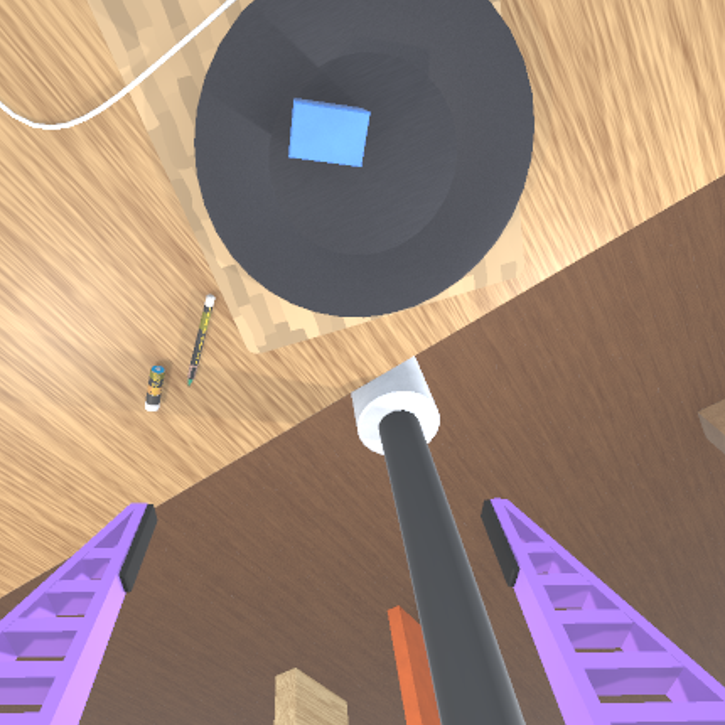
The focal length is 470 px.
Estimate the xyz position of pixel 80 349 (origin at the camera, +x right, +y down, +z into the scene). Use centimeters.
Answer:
(-28.1, -1.3, 43.9)

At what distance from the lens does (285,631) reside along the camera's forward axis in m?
2.056

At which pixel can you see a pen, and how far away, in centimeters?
(201,338), 44.0 centimeters

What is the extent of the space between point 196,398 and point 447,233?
0.304m

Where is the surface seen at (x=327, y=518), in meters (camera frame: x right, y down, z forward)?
(-0.133, 0.565, 1.704)

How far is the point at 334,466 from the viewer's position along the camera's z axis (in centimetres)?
157.2

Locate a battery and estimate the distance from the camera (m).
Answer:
[154,388], 0.456 m

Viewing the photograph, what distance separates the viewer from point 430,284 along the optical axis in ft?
1.420

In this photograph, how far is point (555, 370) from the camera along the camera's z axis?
1.467 meters

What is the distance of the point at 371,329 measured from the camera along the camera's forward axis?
18.43 inches

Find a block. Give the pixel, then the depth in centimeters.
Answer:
(327, 132), 31.5 centimeters

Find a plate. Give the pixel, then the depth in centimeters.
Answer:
(418, 137), 37.5 centimeters

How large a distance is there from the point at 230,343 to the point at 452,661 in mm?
319

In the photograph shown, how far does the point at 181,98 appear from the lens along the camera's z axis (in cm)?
34.0

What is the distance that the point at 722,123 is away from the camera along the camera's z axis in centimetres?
40.7

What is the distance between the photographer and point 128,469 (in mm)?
526
